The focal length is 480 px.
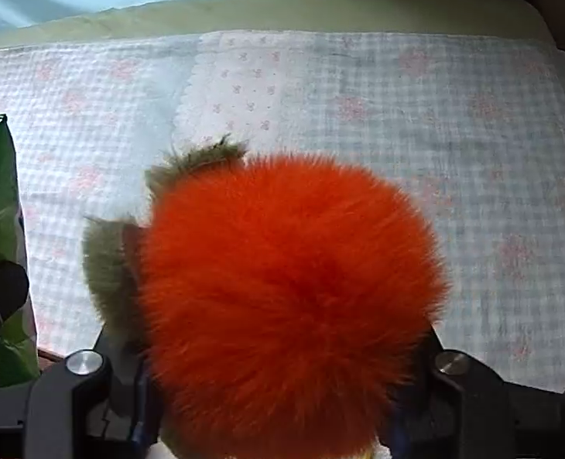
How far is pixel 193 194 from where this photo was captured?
89mm

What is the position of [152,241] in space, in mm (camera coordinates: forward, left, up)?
(86, 24, -3)

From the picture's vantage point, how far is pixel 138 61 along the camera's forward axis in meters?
0.686

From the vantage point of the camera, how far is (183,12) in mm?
739

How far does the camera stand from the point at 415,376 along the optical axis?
82 mm

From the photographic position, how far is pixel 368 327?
0.258 feet

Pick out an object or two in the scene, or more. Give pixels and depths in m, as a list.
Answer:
- featherlight orange pompom keychain [290,313]: 0.076 m

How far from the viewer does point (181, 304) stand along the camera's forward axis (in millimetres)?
79

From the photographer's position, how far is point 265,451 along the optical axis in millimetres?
78

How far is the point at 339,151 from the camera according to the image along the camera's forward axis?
0.552 meters

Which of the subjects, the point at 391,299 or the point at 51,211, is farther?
the point at 51,211

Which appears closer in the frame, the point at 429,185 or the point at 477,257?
the point at 477,257

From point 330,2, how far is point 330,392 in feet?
2.383

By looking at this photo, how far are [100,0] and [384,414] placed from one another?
1191 mm

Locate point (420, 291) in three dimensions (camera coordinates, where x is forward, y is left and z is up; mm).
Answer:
(83, -25, -12)

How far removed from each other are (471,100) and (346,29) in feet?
0.715

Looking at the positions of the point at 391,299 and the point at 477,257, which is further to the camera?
the point at 477,257

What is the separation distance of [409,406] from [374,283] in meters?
0.023
